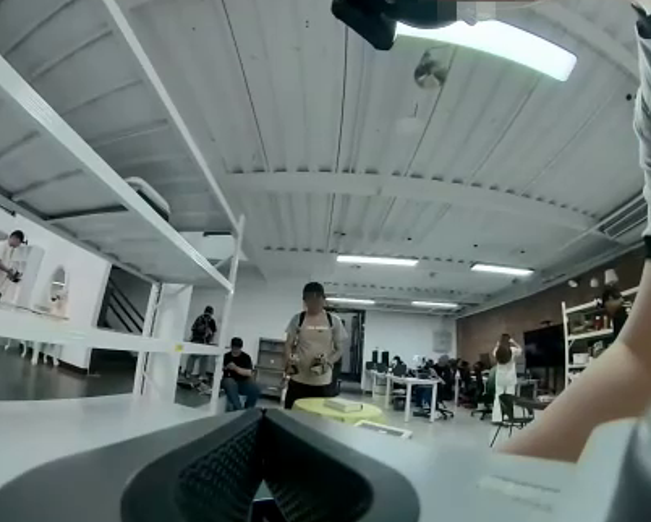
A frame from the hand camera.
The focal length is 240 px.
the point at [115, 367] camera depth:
2.76 m
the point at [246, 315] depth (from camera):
4.60 m
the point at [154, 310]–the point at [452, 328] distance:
6.65 m
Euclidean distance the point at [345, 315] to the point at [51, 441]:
5.97 m
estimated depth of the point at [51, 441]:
0.31 m
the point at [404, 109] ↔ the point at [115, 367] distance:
5.01 m
